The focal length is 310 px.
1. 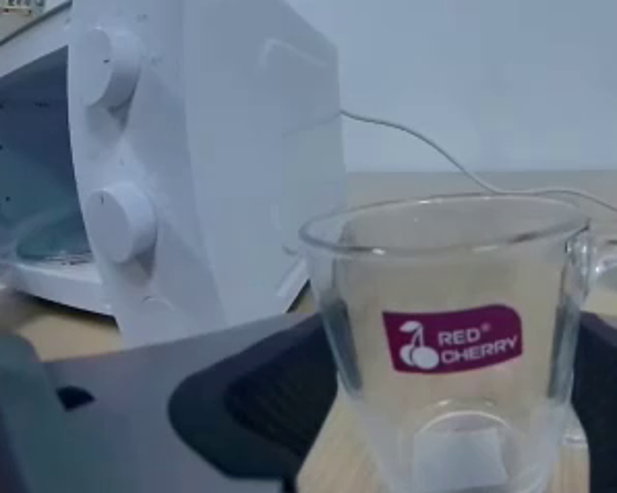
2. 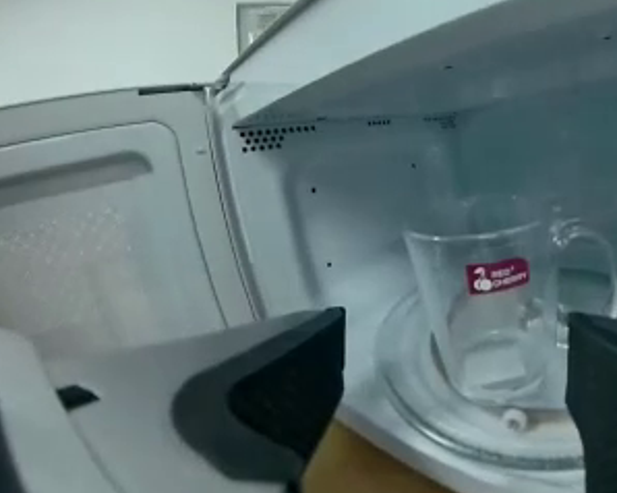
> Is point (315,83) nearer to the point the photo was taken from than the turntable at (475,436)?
yes
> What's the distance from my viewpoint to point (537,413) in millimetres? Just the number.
132
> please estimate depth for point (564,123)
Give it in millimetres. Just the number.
215
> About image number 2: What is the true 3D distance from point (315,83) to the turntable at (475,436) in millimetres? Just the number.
184
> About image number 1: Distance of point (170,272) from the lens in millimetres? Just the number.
187
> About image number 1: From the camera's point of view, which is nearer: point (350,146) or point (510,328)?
point (510,328)
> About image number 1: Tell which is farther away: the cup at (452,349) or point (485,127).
point (485,127)
